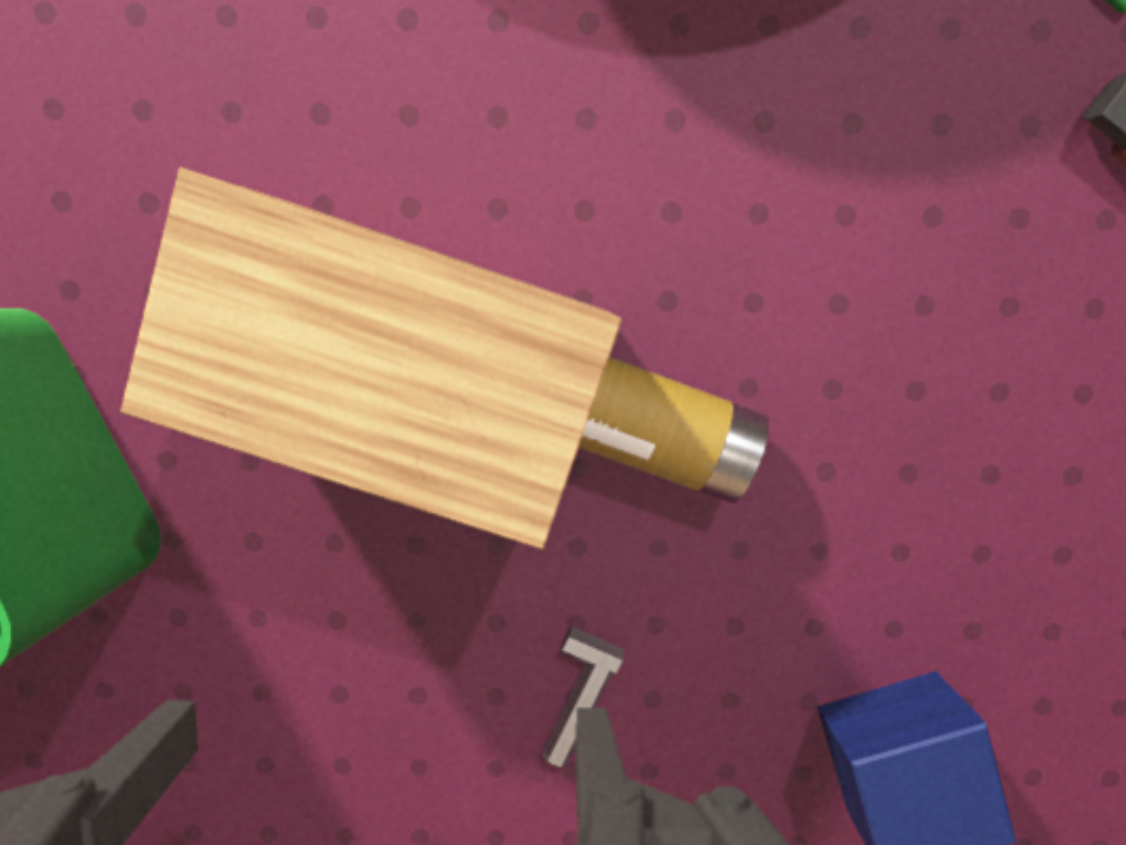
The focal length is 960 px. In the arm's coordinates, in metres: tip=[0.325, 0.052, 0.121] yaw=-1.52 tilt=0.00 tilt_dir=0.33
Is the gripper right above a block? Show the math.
Block: at (366, 360)
Where the gripper would land: (460, 544)
Offset right in the image ~ -0.010 m
Offset up in the image ~ 0.061 m
Image right, in the arm's axes = (cos(yaw), sin(yaw)) = (cos(-1.52), sin(-1.52)) = (0.051, -0.999)
Image up, in the arm's axes = (-sin(yaw), cos(yaw)) = (0.999, 0.051)
Move = offset right * image right + offset up * image up = -0.010 * (0.051, -0.999) + 0.061 * (0.999, 0.051) = (0.060, 0.013) m
Goal = tip + move = (0.325, 0.052) + (0.060, 0.013) = (0.385, 0.065) m
Distance to move = sqrt(0.060**2 + 0.013**2) = 0.061 m
Lined up (within 0.02 m)? 0.061 >= 0.02, so no
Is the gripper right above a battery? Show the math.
Battery: at (674, 432)
Where the gripper would land: (460, 544)
Offset right in the image ~ 0.059 m
Offset up in the image ~ 0.039 m
Image right, in the arm's axes = (cos(yaw), sin(yaw)) = (cos(-1.52), sin(-1.52)) = (0.051, -0.999)
Image up, in the arm's axes = (-sin(yaw), cos(yaw)) = (0.999, 0.051)
Move = offset right * image right + offset up * image up = 0.059 * (0.051, -0.999) + 0.039 * (0.999, 0.051) = (0.042, -0.057) m
Goal = tip + move = (0.325, 0.052) + (0.042, -0.057) = (0.367, -0.005) m
Distance to move = sqrt(0.042**2 + (-0.057)**2) = 0.071 m
Lined up (within 0.02 m)? 0.071 >= 0.02, so no
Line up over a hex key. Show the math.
Hex key: at (584, 691)
Where the gripper would land: (460, 544)
Offset right in the image ~ 0.037 m
Offset up in the image ~ -0.043 m
Image right, in the arm's axes = (cos(yaw), sin(yaw)) = (cos(-1.52), sin(-1.52)) = (0.051, -0.999)
Image up, in the arm's axes = (-sin(yaw), cos(yaw)) = (0.999, 0.051)
Move = offset right * image right + offset up * image up = 0.037 * (0.051, -0.999) + (-0.043) * (0.999, 0.051) = (-0.041, -0.039) m
Goal = tip + move = (0.325, 0.052) + (-0.041, -0.039) = (0.284, 0.013) m
Distance to move = sqrt((-0.041)**2 + (-0.039)**2) = 0.057 m
Lined up before the move (within 0.02 m)? 0.057 >= 0.02, so no
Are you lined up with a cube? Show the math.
Cube: at (917, 774)
Where the gripper would land: (460, 544)
Offset right in the image ~ 0.127 m
Offset up in the image ~ -0.051 m
Image right, in the arm's axes = (cos(yaw), sin(yaw)) = (cos(-1.52), sin(-1.52)) = (0.051, -0.999)
Image up, in the arm's axes = (-sin(yaw), cos(yaw)) = (0.999, 0.051)
Move = offset right * image right + offset up * image up = 0.127 * (0.051, -0.999) + (-0.051) * (0.999, 0.051) = (-0.044, -0.129) m
Goal = tip + move = (0.325, 0.052) + (-0.044, -0.129) = (0.281, -0.077) m
Distance to move = sqrt((-0.044)**2 + (-0.129)**2) = 0.136 m
Lined up (within 0.02 m)? 0.136 >= 0.02, so no
